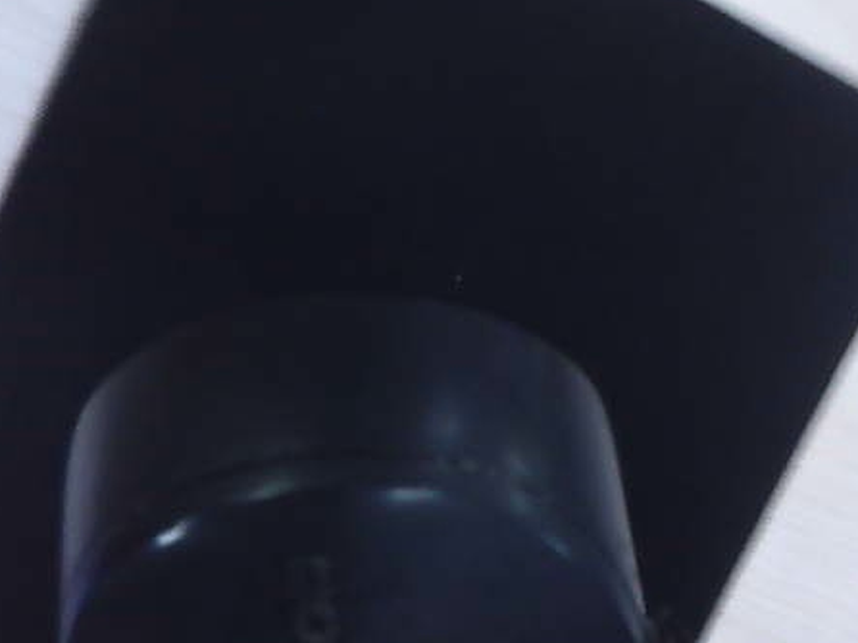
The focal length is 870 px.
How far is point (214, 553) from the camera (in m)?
0.076
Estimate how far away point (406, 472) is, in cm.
7.7
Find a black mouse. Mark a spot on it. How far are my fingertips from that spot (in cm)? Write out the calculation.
Where the fingertips would meet: at (377, 628), depth ~ 9.6 cm
Black mouse: at (343, 541), depth ~ 7.7 cm
Ahead = object depth - fingertip depth = 7.7 - 9.6 = -1.9 cm
Right of the fingertips ~ -0.1 cm
Down from the fingertips ~ -1.5 cm
Distance = sqrt(ahead**2 + right**2 + down**2) = sqrt((-1.9)**2 + (-0.1)**2 + (-1.5)**2) = 2.4 cm
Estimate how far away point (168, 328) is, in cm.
17.8
